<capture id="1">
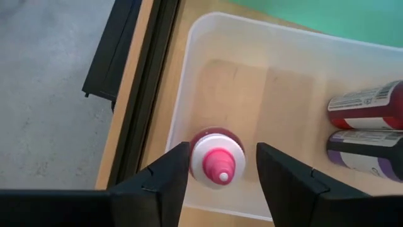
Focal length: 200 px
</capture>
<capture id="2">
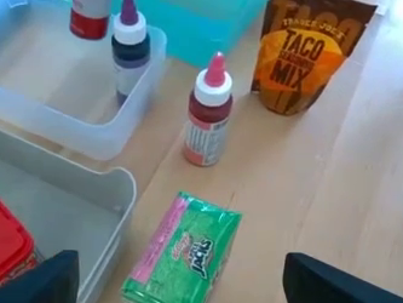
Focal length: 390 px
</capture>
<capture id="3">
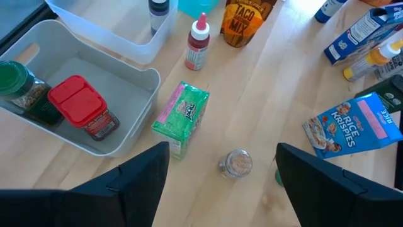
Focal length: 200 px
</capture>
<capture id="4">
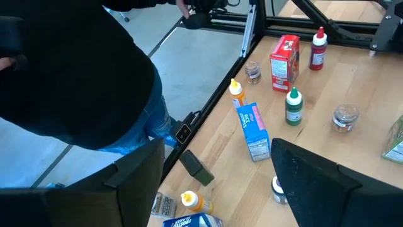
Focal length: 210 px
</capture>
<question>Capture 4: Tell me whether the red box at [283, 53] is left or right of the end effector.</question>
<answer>Right</answer>
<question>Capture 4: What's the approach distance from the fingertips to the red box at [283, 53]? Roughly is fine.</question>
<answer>36 cm</answer>
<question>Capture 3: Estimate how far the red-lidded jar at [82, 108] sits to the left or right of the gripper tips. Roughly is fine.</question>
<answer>Left by 16 cm</answer>
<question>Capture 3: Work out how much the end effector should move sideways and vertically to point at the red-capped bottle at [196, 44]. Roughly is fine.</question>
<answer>Left by 2 cm and up by 5 cm</answer>
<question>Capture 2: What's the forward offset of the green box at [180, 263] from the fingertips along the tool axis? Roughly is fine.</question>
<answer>8 cm</answer>
